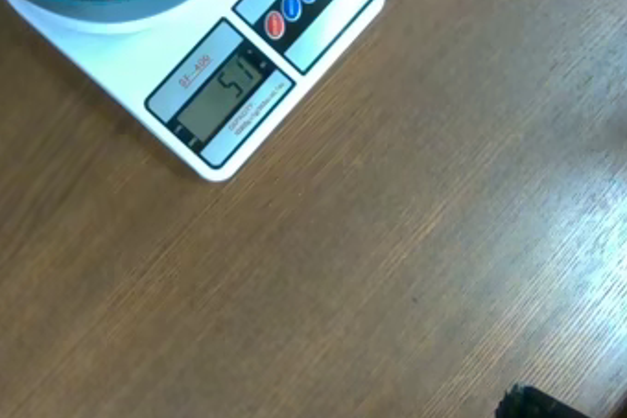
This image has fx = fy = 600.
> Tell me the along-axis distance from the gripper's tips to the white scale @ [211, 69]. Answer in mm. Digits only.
261
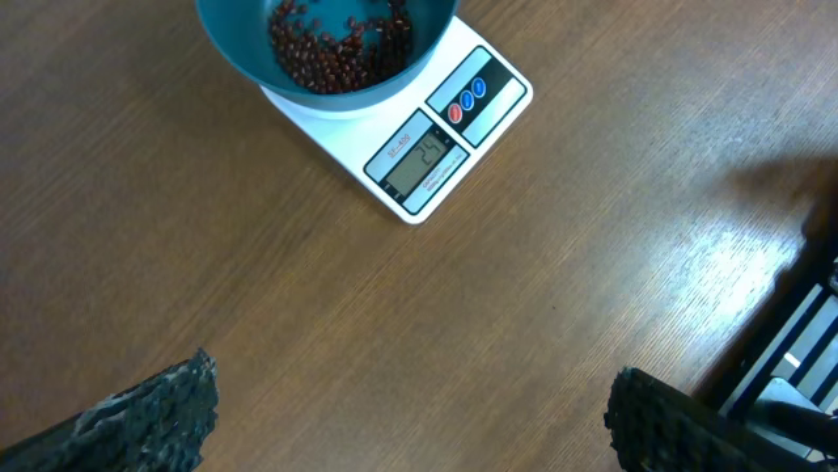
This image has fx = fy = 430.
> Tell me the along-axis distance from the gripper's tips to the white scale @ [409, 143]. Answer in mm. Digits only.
262
